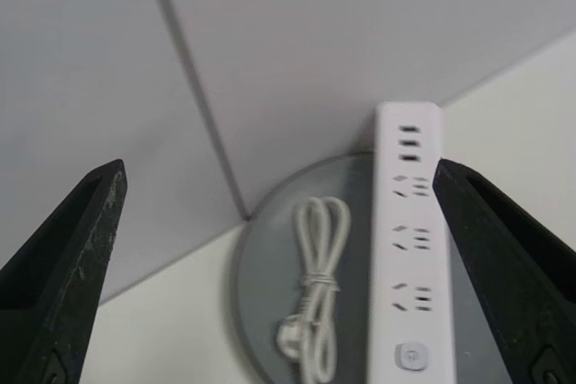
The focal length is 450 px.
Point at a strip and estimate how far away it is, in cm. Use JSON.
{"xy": [411, 266], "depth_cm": 29.9}
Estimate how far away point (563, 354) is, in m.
0.074
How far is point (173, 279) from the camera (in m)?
0.390
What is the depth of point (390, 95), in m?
0.377
